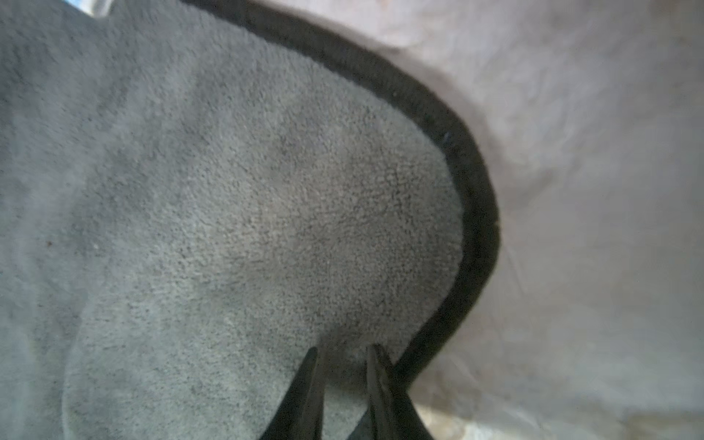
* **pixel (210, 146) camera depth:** 3.7 in
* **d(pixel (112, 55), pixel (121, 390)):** 5.5 in
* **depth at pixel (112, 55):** 3.7 in
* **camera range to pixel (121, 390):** 4.8 in
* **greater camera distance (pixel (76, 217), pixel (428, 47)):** Pixel (76, 217)
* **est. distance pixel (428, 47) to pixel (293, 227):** 2.8 in
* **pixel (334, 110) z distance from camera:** 3.3 in
